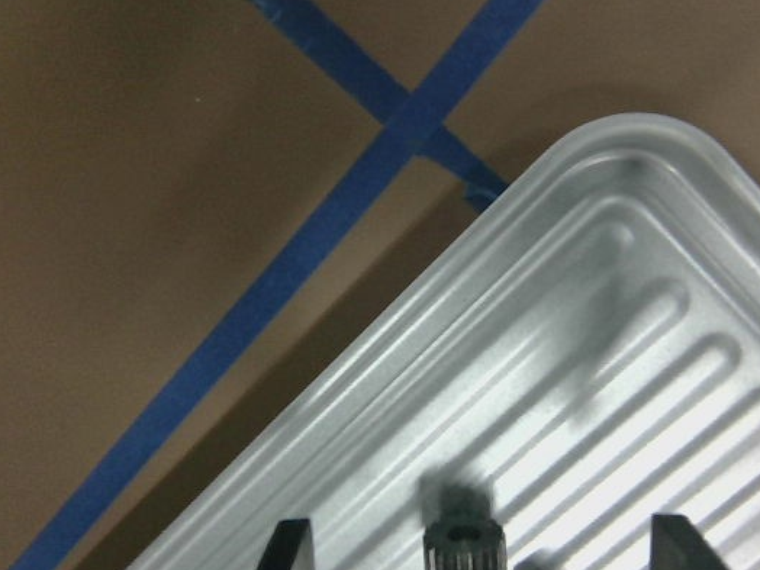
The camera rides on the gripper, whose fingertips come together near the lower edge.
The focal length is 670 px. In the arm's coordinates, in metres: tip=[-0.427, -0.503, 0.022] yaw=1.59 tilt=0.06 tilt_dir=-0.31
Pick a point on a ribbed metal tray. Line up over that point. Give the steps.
Ribbed metal tray: at (631, 347)
Going straight down, the gripper lands at: (474, 493)
Offset right in the picture ≈ 0.042 m
Offset up in the picture ≈ 0.041 m
Picture right, in the arm's axes = (cos(yaw), sin(yaw)) = (cos(1.59), sin(1.59)) = (-0.019, 1.000)
Picture up, in the arm's axes = (-sin(yaw), cos(yaw)) = (-1.000, -0.019)
Move = offset right × picture right + offset up × picture up = 0.042 × (-0.019, 1.000) + 0.041 × (-1.000, -0.019) = (-0.042, 0.041) m
Goal = tip + move = (-0.427, -0.503) + (-0.042, 0.041) = (-0.469, -0.462) m
Distance to move = √((-0.042)² + 0.041²) = 0.059 m
Lined up already (within 0.02 m)? 0.059 ≥ 0.02, so no
